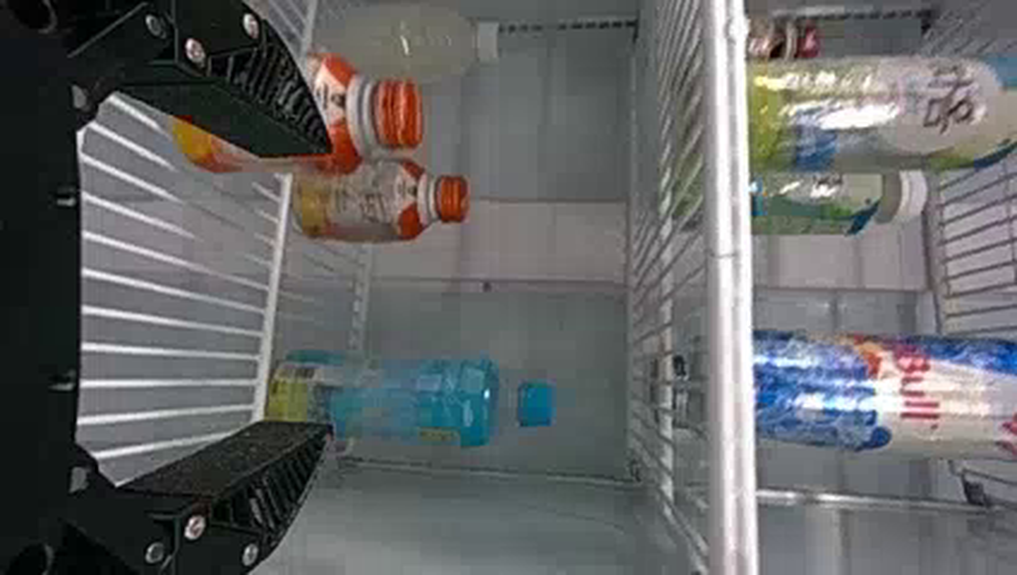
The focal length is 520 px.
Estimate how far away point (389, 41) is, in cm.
41.9
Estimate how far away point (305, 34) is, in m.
0.42
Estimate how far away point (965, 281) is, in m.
0.47
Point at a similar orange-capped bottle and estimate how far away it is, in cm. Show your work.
Position in the image: (380, 204)
Endpoints: (293, 201), (468, 201)
Span in pixels = 468 - 293 = 175 px
True span ≈ 13.3 cm
Distance from the camera = focal length × true span / span in pixels = 520 × 13.3 / 175 = 39.5 cm
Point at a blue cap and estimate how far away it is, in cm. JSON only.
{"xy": [536, 415], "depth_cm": 36.4}
